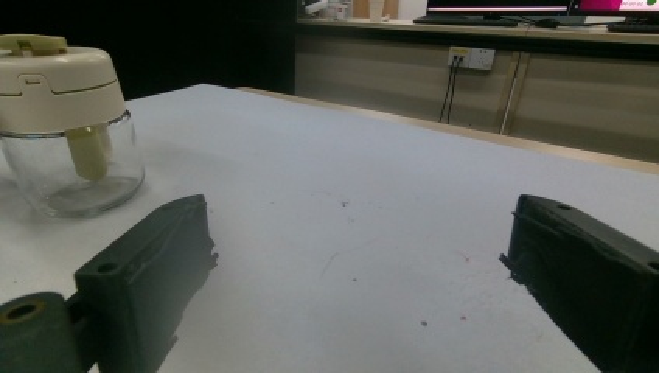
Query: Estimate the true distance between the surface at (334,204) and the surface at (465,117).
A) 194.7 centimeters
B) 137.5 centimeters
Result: B
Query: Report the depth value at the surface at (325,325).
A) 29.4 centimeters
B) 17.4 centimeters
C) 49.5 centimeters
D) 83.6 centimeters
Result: B
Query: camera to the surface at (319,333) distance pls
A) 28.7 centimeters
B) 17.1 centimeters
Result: B
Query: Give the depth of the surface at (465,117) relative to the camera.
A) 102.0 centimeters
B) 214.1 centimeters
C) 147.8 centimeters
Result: C
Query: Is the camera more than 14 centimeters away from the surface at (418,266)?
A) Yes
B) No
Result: A
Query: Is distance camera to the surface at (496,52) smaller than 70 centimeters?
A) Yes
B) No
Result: B
